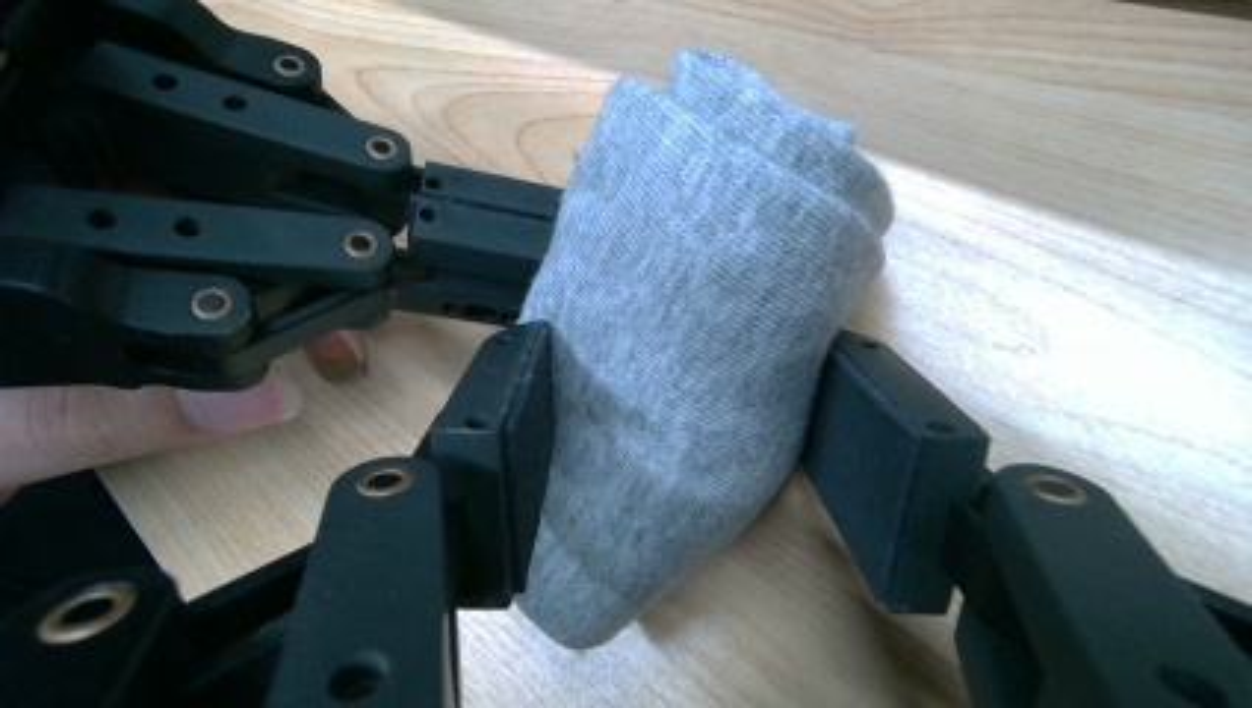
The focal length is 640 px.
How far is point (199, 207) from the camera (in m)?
0.09
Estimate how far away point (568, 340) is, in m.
0.09
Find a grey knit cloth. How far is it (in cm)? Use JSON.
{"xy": [716, 258], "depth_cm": 7.4}
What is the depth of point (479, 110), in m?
0.17
